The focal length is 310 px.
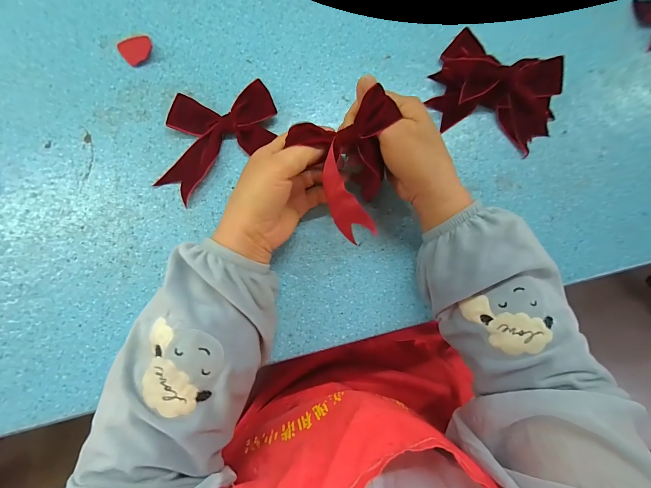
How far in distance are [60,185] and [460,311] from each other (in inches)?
16.04

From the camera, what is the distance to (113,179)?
0.313 m

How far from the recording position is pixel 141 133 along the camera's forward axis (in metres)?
0.324

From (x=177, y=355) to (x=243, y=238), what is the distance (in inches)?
3.85

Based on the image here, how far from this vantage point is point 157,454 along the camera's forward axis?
0.216m

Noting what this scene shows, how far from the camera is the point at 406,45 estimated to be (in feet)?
1.193

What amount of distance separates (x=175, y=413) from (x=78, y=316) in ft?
0.513

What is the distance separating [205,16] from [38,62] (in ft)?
0.600

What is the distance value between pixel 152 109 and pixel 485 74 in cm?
34.9

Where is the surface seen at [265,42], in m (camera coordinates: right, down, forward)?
(-0.068, -0.230, 0.351)

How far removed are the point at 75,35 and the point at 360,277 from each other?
40.5cm

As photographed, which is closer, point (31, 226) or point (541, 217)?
point (31, 226)

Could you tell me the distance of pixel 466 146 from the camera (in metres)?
0.349

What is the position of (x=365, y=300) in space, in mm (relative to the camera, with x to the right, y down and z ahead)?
(41, 58, 314)

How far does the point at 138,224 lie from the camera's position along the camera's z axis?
0.309 m

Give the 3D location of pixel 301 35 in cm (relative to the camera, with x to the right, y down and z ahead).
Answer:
(-2.8, -24.1, 35.5)

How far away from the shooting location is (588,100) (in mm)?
367

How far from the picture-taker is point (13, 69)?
12.73 inches

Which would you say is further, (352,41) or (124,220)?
(352,41)

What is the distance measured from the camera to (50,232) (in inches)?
11.84
